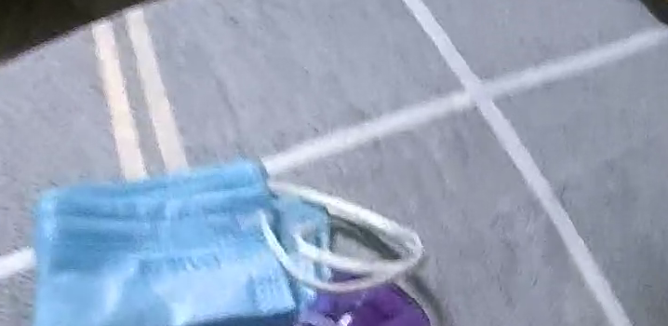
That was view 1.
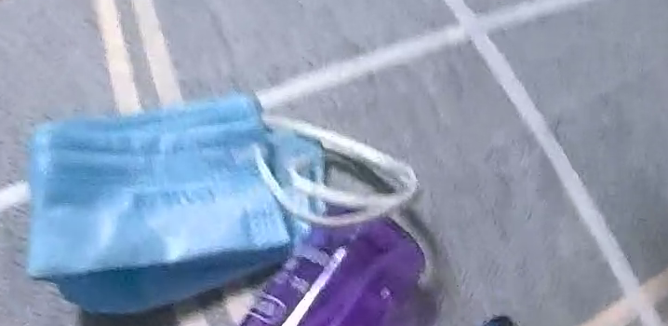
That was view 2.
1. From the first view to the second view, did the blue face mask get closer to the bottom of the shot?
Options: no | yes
no
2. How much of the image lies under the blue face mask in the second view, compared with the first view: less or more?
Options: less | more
more
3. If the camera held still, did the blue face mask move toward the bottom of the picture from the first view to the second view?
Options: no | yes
no
